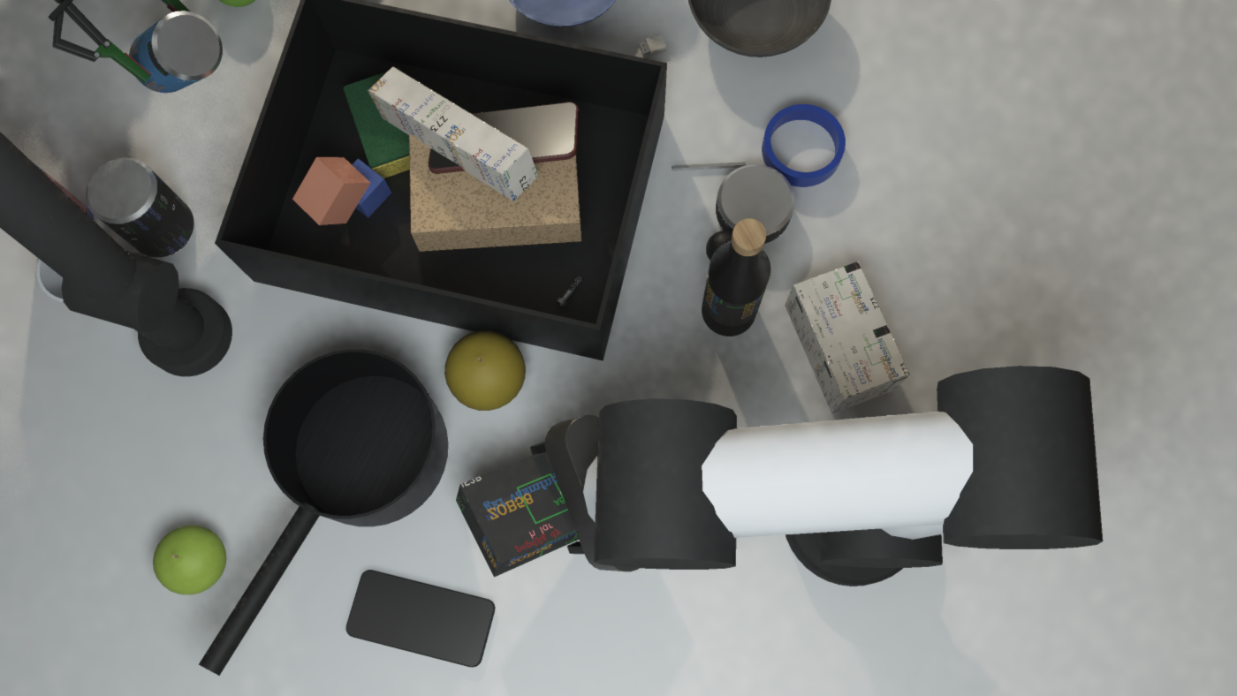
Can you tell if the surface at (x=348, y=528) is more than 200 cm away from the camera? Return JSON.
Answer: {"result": false}
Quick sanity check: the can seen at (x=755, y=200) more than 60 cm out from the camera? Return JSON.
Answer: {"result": true}
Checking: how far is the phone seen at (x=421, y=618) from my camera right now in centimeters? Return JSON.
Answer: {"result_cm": 113.7}
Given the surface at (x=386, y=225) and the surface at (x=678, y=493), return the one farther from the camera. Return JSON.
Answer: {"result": "surface at (x=386, y=225)"}
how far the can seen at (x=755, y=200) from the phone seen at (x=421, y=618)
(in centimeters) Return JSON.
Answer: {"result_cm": 56.7}
